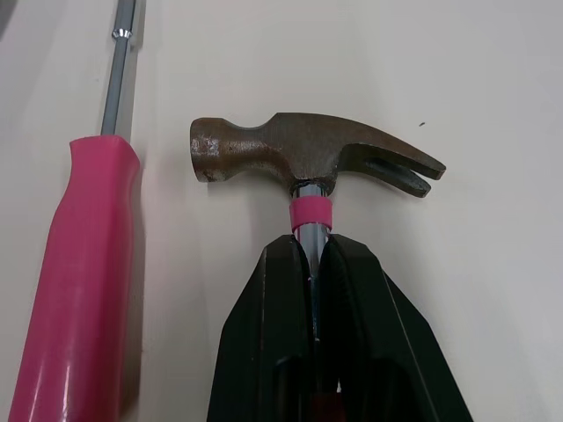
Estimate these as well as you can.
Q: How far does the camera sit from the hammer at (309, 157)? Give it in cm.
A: 10.3 centimetres
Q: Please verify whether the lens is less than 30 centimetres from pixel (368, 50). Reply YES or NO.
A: YES
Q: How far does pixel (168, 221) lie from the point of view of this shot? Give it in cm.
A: 11.5 centimetres
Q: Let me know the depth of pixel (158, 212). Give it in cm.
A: 11.6 centimetres
